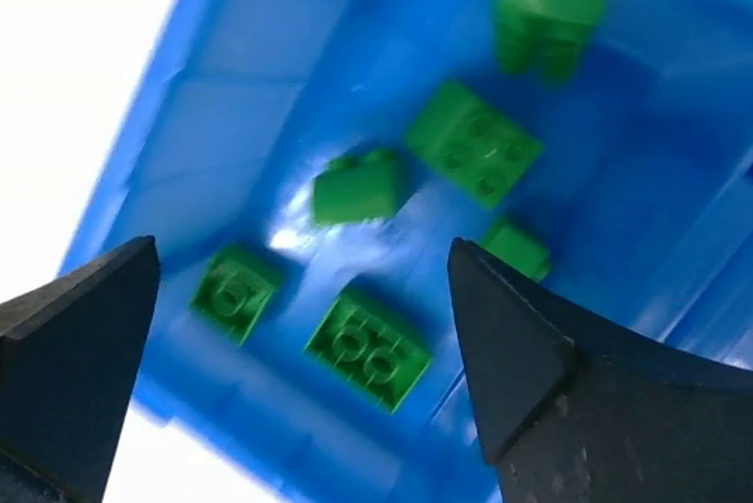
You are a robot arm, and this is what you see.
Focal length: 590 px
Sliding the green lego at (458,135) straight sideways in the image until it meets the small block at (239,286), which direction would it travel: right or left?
Left.

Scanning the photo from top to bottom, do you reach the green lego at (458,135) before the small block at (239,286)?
Yes.

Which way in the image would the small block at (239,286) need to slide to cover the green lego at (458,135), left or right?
Right.

